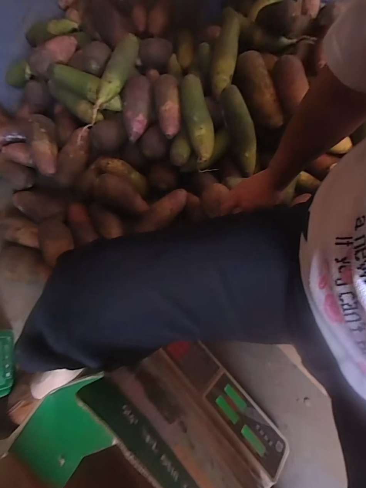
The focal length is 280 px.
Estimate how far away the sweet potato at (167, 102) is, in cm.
68.0
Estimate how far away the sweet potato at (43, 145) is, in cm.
70.6
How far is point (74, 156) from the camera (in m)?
0.712
